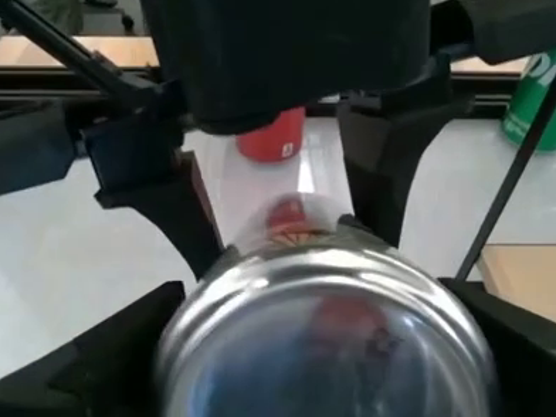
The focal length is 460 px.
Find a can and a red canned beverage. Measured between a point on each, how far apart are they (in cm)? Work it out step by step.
Can: pixel (328, 376), depth ~ 6.9 cm
Red canned beverage: pixel (267, 145), depth ~ 42.5 cm
Difference in the image plane ~ 9.8 cm
Depth difference = 42.5 - 6.9 = 35.6 cm
Distance = sqrt(difference in the image plane**2 + depth difference**2) = sqrt(9.8**2 + 35.6**2) = 36.9 cm
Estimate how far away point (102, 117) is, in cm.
12.6
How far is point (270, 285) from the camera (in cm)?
7.0
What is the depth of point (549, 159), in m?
0.46
